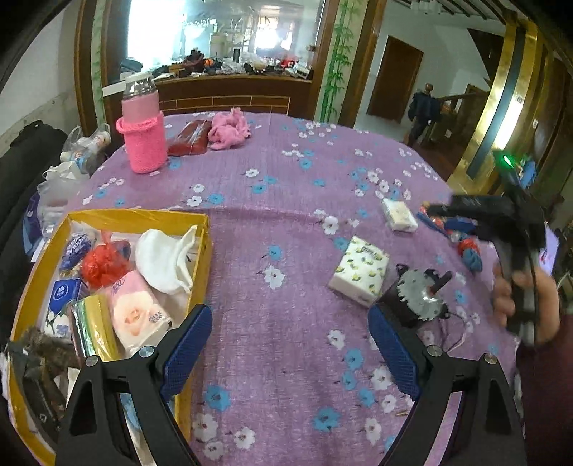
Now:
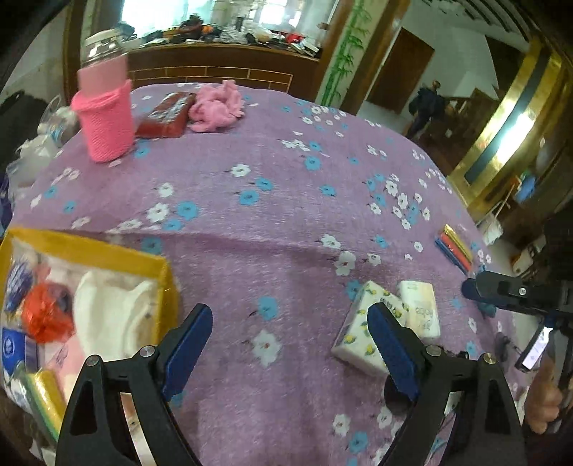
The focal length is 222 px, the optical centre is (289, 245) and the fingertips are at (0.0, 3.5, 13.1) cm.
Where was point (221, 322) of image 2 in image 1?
[241, 262]
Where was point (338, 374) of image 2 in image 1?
[331, 298]
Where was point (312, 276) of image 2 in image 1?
[307, 233]
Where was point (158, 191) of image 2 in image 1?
[193, 189]
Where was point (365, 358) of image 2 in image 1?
[352, 283]
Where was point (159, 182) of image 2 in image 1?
[192, 183]
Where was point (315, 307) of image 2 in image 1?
[310, 252]
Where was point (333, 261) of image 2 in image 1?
[321, 223]
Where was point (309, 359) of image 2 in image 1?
[305, 284]
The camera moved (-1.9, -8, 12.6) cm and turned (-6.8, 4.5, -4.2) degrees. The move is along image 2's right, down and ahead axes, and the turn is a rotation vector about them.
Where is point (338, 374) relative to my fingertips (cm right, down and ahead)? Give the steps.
Same point in image 1: (331, 298)
Lens distortion: too large to triangulate
Depth ≈ 14.3 cm
Right of the camera ≈ 3.7 cm
Down from the camera ≈ 9.7 cm
From the fingertips = (right, down, depth) - fingertips = (3.7, 9.7, 14.3) - (0.0, 3.5, 13.1) = (3.7, 6.2, 1.2) cm
Between the fingers? no
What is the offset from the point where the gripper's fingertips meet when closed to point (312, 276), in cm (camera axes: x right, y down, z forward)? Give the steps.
Same point in image 1: (307, 233)
Lens distortion: small
Corrected for the turn = (307, 233) rotated by (6.8, -4.5, 4.2) degrees = (291, 207)
Parallax in y = 207 - 276 = -69 px
Pixels from centre = 207 - 245 = -38 px
Depth = (focal length * move down - pixels from centre * move ahead) / parallax = (222 * (-8) - (-38) * 12.6) / (-69) = (-1776 - (-478.8)) / (-69) = -1297.2 / (-69) = 18.8 cm
Right of the camera = (x - centre x) * depth / focal length = (312 - 289) * 18.8 / 222 = 1.9 cm
Down from the camera = (y - centre y) * depth / focal length = (276 - 245) * 18.8 / 222 = 2.6 cm
From the fingertips = (right, down, depth) - fingertips = (1.9, 2.6, 18.8) - (0.0, 3.5, 13.1) = (1.9, -0.9, 5.7) cm
Between the fingers? no
